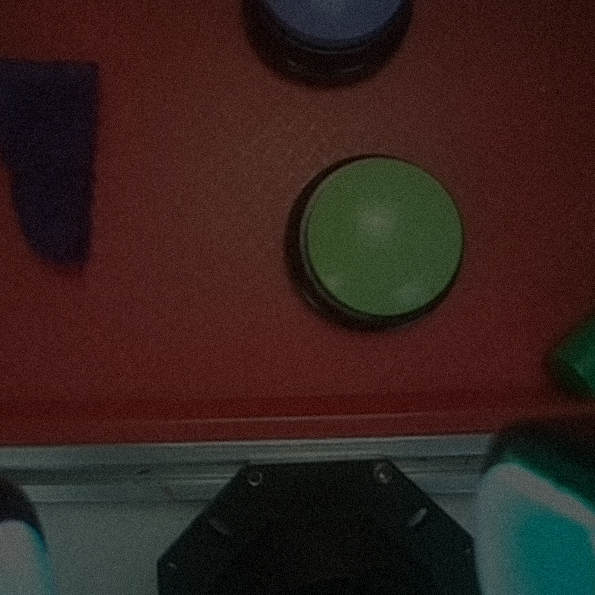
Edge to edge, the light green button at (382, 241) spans 7.3cm.
